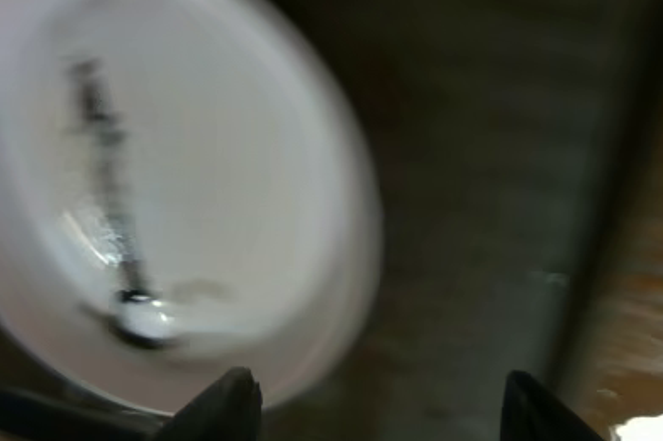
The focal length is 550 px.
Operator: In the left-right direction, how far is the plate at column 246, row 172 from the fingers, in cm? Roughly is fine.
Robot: 5 cm left
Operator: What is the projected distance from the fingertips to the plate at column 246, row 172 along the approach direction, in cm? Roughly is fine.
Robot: 13 cm
